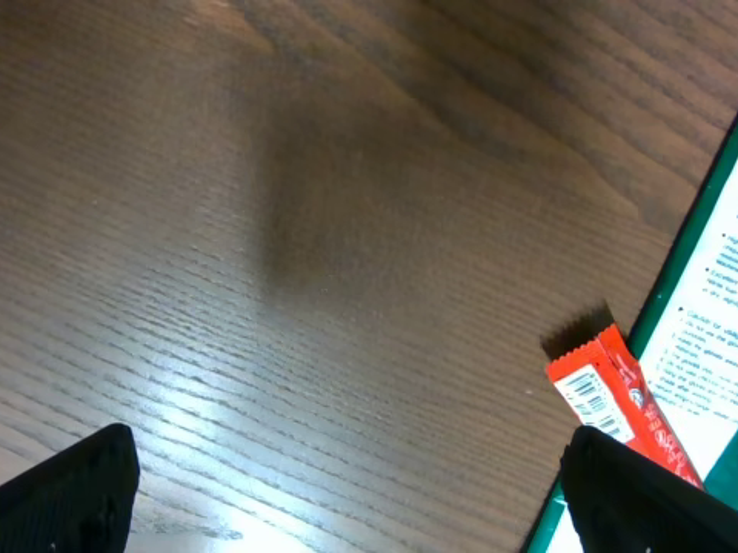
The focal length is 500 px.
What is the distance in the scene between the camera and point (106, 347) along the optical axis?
0.190 metres

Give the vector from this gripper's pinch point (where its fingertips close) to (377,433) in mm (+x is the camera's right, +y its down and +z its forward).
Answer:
(9, 31, 109)

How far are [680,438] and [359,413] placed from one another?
0.131 metres

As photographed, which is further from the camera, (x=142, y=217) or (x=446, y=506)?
(x=446, y=506)

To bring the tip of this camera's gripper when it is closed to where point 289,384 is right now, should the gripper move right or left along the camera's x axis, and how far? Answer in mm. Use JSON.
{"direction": "left", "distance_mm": 27}

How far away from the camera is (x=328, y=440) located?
0.203 meters

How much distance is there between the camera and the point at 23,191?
18.1 centimetres

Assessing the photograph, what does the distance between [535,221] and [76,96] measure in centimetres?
18.3

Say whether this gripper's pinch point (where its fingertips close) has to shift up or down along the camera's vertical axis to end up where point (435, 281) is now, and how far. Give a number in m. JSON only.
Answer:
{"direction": "up", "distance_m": 0.032}

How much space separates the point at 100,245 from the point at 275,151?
7.6cm

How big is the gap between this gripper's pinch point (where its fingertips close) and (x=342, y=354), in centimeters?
10.5

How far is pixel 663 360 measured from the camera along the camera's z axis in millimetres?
203

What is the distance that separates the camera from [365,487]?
0.677 feet

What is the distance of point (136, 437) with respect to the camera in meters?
0.194

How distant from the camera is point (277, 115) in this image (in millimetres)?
188

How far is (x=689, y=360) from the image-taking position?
0.666 feet

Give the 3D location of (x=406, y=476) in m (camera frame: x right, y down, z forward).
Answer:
(0.015, 0.083, 0.208)

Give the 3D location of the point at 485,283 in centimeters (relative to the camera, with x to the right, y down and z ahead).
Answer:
(4.6, 0.3, 20.3)

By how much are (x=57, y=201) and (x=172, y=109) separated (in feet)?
0.183

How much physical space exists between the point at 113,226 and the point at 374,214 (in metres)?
0.100

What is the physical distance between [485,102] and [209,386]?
155 millimetres

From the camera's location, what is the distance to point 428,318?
20.2cm

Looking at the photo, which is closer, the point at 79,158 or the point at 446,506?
the point at 79,158

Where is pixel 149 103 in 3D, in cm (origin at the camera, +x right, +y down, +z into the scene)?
(-8.2, -6.5, 18.3)
